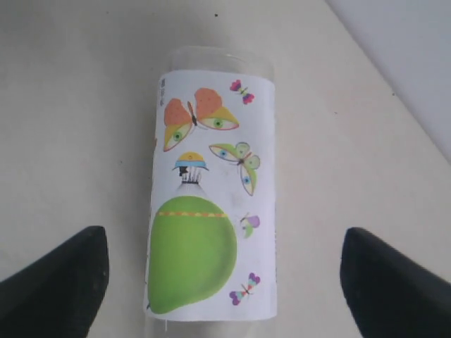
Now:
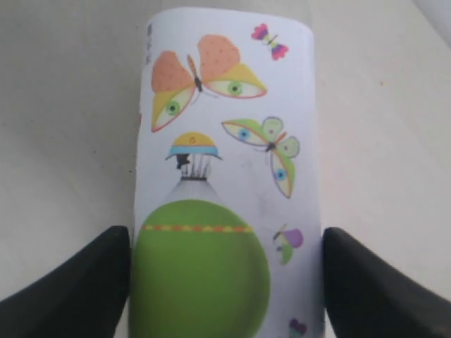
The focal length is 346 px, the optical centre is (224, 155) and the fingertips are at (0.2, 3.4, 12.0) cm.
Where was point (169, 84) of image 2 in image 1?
[175, 120]
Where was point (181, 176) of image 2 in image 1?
[182, 180]
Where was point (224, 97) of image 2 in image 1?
[211, 129]
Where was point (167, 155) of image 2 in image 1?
[173, 167]
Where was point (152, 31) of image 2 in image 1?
[165, 84]
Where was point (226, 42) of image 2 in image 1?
[213, 93]
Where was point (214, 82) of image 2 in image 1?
[205, 119]
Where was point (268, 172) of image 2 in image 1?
[238, 179]
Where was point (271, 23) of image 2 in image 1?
[243, 79]
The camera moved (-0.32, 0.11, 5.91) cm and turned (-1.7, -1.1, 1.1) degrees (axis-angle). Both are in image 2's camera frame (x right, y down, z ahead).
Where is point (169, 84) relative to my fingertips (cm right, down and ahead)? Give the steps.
In image 1: (175, 120)
Lens distortion: small
Corrected for the turn = (175, 120) rotated by (1.7, 1.1, -1.1) degrees = (181, 111)
Parallax in y = 111 − 84 = 27 px
Pixels from centre = 111 − 155 = -44 px
Depth = (focal length × move down − pixels from centre × move ahead) / parallax = (346 × 0.11 − (-44) × 5.91) / 27 = (38.06 − (-260.04)) / 27 = 298.1 / 27 = 11.0 cm
Right of the camera = (x − centre x) × depth / focal length = (169 − 224) × 11.0 / 346 = -1.7 cm
Down from the camera = (y − centre y) × depth / focal length = (84 − 155) × 11.0 / 346 = -2.3 cm
Offset = (right, down, depth) − fingertips = (-1.7, -2.3, 11.0) − (0.2, 3.4, 12.0) = (-1.9, -5.7, -1.0) cm
If I closed now, would that point be between the fingertips? no
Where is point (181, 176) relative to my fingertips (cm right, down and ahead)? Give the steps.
In image 1: (182, 180)
Lens distortion: small
Corrected for the turn = (182, 180) rotated by (1.7, 1.1, -1.1) degrees = (189, 170)
Parallax in x = 189 − 181 = 8 px, too small to triangulate
Estimated depth ≈ 10.3 cm
Right of the camera = (x − centre x) × depth / focal length = (181 − 224) × 10.3 / 346 = -1.3 cm
Down from the camera = (y − centre y) × depth / focal length = (176 − 155) × 10.3 / 346 = 0.6 cm
Offset = (right, down, depth) − fingertips = (-1.3, 0.6, 10.3) − (0.2, 3.4, 12.0) = (-1.5, -2.8, -1.7) cm
If I closed now, would that point be between the fingertips? no
